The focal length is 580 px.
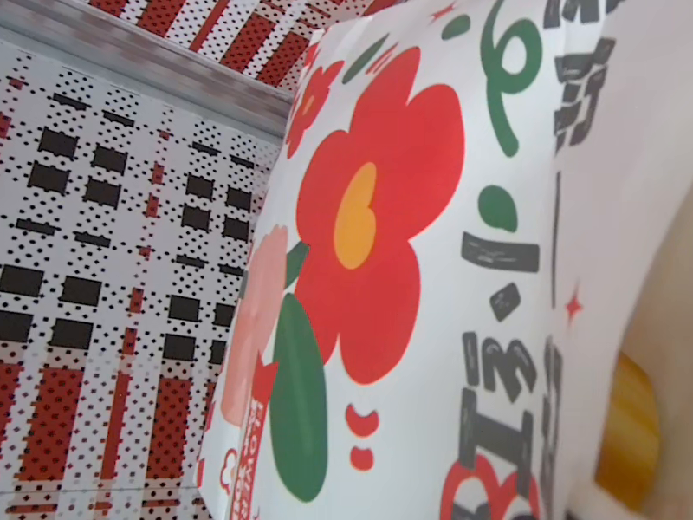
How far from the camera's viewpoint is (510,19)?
5.37 inches

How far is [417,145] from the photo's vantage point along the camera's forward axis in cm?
15.7

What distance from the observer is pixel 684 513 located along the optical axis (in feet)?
0.656

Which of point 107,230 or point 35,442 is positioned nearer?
point 35,442

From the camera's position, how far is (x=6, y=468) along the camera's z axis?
0.450 metres

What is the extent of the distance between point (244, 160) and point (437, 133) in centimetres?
49.6

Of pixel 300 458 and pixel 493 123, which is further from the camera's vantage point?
pixel 300 458

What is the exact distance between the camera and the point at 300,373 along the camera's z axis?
189 mm

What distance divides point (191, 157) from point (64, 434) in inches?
9.28

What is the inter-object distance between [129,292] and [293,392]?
36.3 centimetres

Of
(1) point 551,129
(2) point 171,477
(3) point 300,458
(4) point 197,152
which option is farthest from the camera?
(4) point 197,152

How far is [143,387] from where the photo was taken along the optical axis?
50.3 cm

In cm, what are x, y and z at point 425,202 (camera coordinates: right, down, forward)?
(2.1, -1.4, 15.0)

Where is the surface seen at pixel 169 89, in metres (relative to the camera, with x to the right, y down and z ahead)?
(-0.144, -0.143, 0.589)

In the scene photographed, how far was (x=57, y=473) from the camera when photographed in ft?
1.509

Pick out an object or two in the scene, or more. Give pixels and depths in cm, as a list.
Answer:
- yellow roll [628, 431]: 19.9 cm

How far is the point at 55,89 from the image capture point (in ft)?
1.847

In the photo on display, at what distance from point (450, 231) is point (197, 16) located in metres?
0.494
